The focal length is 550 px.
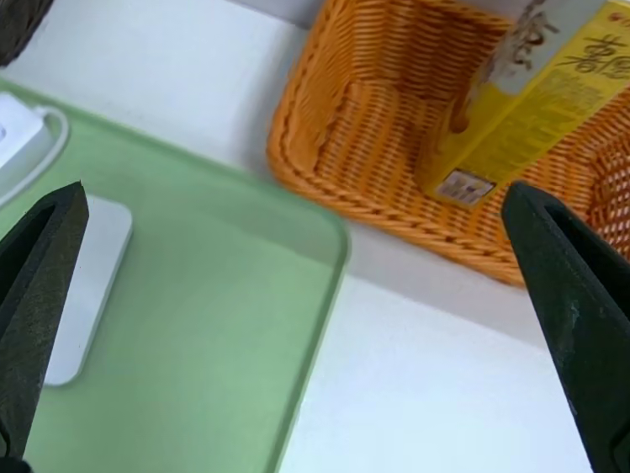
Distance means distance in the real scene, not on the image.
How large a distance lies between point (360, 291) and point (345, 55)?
0.192 m

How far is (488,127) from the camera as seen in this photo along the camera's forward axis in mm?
355

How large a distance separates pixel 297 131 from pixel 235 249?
0.333 feet

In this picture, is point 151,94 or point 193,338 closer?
point 193,338

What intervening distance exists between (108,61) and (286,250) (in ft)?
0.739

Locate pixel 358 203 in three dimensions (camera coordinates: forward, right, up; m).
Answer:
(0.351, 0.026, 0.021)

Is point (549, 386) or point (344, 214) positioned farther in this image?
point (549, 386)

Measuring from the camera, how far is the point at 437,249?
1.179 feet

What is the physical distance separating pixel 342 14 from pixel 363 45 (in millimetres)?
49

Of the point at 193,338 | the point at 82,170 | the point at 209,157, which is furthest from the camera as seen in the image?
the point at 209,157

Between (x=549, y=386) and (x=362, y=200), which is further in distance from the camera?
(x=549, y=386)

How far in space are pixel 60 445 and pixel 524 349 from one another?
13.37 inches

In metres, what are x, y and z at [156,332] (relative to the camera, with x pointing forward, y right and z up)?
(0.378, -0.113, -0.068)

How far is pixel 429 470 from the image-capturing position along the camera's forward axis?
0.389 metres

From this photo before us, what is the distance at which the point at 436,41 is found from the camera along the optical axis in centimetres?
44.8

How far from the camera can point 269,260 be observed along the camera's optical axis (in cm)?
41.6

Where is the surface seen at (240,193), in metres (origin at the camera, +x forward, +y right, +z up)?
(0.429, -0.060, 0.034)

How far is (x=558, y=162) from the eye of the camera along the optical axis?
0.493 metres

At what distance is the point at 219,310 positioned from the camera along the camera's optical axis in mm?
394

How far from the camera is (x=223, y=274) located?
1.324 ft

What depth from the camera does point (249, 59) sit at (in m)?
0.478

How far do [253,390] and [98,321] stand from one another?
11.7 cm

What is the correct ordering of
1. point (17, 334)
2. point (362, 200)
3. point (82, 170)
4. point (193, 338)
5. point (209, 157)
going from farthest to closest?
point (209, 157) → point (82, 170) → point (193, 338) → point (362, 200) → point (17, 334)
